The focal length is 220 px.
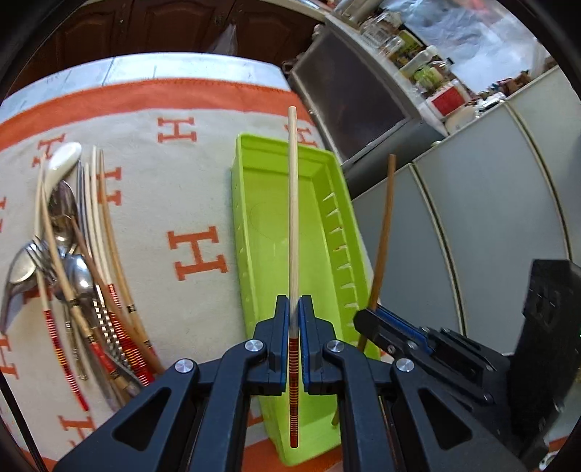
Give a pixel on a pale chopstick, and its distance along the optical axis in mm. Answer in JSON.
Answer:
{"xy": [293, 203], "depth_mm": 122}

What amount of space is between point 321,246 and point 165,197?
0.17 meters

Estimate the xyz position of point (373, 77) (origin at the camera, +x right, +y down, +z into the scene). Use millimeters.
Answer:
(251, -502, 492)

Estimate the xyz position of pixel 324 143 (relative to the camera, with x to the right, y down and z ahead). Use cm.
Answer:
(12.1, -35.2, 70.5)

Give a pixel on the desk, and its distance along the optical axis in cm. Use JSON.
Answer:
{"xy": [189, 108], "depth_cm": 22.2}

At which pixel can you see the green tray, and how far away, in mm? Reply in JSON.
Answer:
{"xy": [254, 225], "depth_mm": 215}

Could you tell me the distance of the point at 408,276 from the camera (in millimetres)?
548

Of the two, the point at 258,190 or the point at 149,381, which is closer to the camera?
the point at 149,381

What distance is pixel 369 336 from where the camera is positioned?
0.13m

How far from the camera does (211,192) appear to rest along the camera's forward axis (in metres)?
0.21

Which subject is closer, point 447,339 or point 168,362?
point 447,339

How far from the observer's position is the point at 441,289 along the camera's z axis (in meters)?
0.47

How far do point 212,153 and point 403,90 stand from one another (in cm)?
51.5

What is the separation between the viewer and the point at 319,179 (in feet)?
0.85

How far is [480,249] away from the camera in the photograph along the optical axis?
376mm

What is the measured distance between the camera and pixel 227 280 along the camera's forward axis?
190 mm

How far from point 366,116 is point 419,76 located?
0.988 ft

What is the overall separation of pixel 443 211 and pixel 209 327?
0.55 metres

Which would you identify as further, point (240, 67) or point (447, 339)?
point (240, 67)

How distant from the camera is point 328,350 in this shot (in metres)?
0.08
